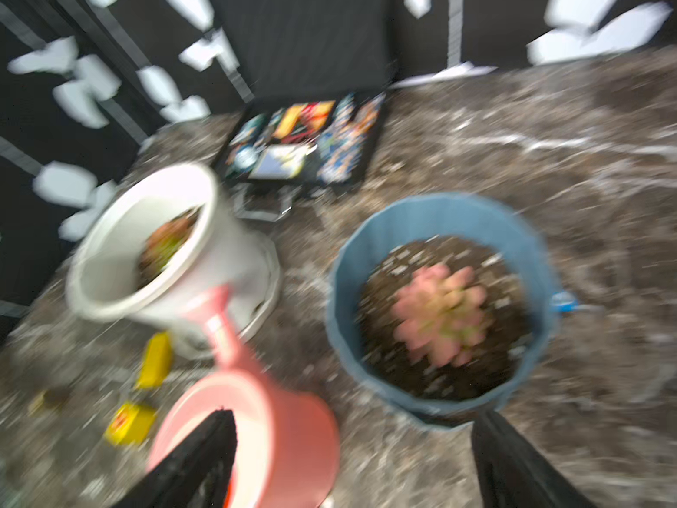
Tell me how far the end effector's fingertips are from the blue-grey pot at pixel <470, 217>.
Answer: 17 centimetres
